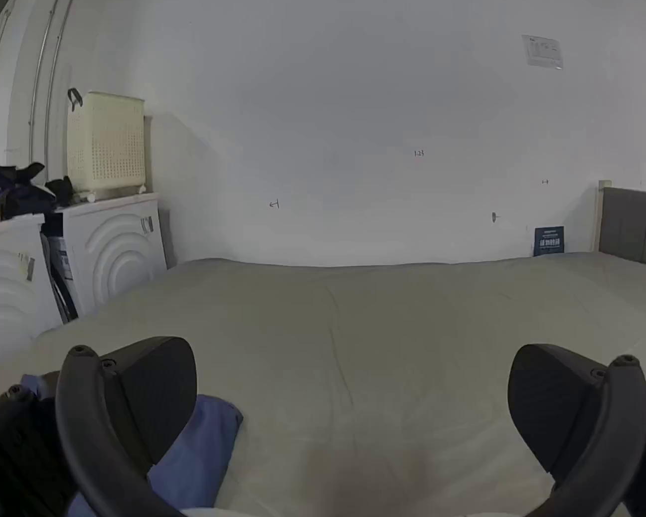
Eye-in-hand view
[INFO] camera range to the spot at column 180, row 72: 115.5 cm
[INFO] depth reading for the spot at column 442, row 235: 113.3 cm
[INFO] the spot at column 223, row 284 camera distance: 100.3 cm
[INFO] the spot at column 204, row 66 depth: 112.2 cm
